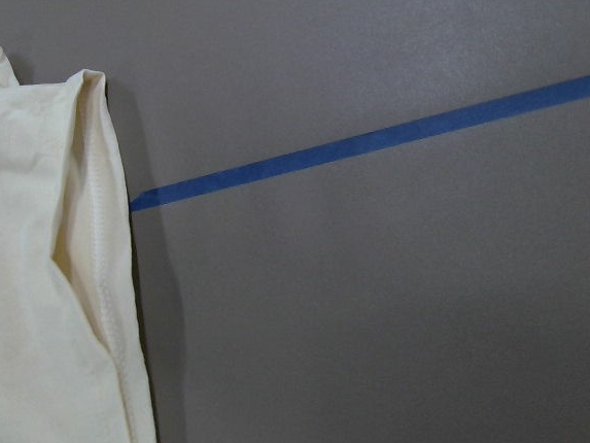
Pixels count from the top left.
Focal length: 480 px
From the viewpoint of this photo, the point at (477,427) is 19 centimeters away.
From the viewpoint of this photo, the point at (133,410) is 23 centimeters away.
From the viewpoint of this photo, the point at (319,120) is 24 centimeters away.
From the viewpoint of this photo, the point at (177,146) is 26 centimeters away.
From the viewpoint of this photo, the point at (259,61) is 26 centimeters away.
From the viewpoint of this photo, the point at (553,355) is 19 centimeters away.
